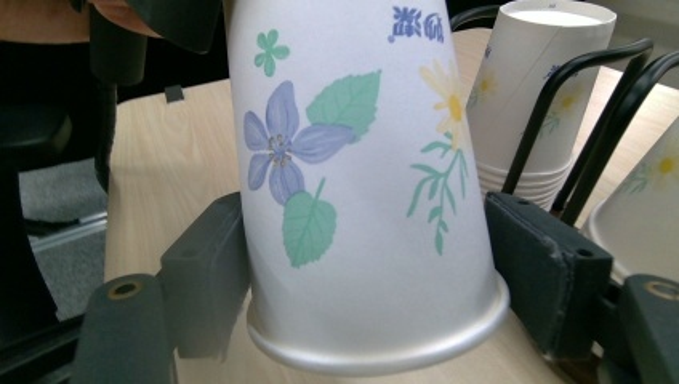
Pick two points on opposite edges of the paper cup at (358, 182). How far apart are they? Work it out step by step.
True size ≈ 5.3 cm
Opposite edges: (241, 191), (475, 175)
Size in the image = sqrt((475 - 241)^2 + (191 - 175)^2) = 235 px
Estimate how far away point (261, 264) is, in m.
0.077
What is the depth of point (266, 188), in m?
0.074
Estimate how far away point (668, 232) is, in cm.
12.5
